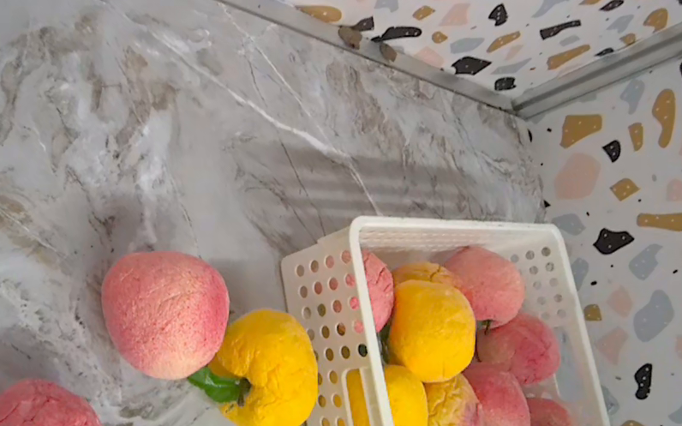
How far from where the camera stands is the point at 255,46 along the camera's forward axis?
49.2 cm

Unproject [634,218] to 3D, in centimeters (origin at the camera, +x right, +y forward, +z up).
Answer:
(35.5, 86.1, -0.9)

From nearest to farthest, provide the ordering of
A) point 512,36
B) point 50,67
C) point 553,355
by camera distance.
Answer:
point 50,67 < point 553,355 < point 512,36

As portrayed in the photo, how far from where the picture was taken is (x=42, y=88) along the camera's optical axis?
326mm

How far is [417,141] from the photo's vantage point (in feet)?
2.148

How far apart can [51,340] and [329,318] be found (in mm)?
191

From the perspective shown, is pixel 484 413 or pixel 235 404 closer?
pixel 235 404

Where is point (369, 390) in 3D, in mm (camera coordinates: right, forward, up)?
(14, 379, -106)

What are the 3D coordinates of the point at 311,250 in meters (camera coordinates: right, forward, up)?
(-0.026, 0.426, -0.027)

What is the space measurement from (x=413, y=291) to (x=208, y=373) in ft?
0.599

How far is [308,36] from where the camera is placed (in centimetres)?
56.4

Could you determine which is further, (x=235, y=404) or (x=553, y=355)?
(x=553, y=355)

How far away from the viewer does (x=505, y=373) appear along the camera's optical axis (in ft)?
1.786

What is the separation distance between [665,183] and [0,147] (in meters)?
0.794

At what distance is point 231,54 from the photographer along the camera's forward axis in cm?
46.6

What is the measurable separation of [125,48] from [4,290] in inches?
7.20

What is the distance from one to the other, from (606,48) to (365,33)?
1.135 ft

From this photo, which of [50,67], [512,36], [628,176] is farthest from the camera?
[628,176]

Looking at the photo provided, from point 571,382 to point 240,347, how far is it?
0.407 m

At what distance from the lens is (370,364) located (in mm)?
379

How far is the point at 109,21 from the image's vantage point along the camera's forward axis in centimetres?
37.8

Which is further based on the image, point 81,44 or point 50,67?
point 81,44

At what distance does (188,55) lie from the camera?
0.427 meters
